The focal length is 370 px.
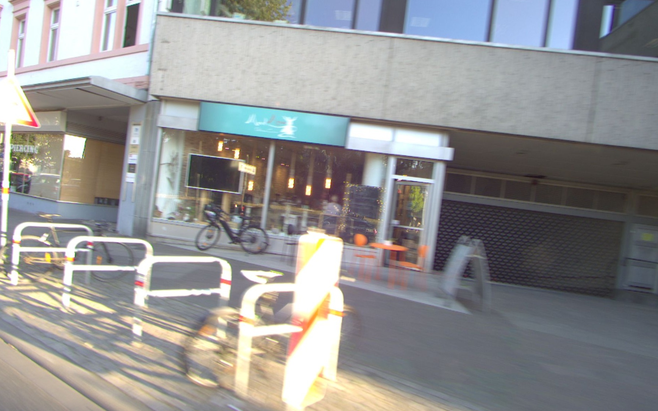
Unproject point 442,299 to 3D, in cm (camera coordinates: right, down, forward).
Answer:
(205, 164, 672)

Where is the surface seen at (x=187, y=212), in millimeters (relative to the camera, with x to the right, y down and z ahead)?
(-3966, 205, 10416)

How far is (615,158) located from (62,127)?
1627cm

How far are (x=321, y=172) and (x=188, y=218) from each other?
8104 mm

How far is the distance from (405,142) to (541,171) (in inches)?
193

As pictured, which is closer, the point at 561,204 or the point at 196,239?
the point at 196,239

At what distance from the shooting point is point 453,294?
20.6 feet

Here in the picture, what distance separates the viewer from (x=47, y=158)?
42.5ft

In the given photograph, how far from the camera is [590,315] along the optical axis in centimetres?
684

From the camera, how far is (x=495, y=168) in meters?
11.7

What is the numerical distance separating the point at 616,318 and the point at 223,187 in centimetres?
889

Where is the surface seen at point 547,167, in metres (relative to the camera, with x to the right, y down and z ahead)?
(6.31, -1.05, 10.90)

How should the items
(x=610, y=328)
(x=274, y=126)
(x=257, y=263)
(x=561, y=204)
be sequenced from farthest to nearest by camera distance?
(x=561, y=204)
(x=274, y=126)
(x=257, y=263)
(x=610, y=328)

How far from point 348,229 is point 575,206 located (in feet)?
33.0

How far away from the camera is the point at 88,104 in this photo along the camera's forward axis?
36.3 feet

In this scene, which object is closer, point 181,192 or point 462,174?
point 181,192

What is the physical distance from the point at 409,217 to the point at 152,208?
7.25 metres

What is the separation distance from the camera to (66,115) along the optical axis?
1233cm

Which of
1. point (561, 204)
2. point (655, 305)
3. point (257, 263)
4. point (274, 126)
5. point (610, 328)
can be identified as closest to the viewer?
point (610, 328)

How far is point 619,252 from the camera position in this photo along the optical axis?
13291 mm

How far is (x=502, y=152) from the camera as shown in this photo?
33.6 ft

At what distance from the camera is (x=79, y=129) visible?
41.3 ft
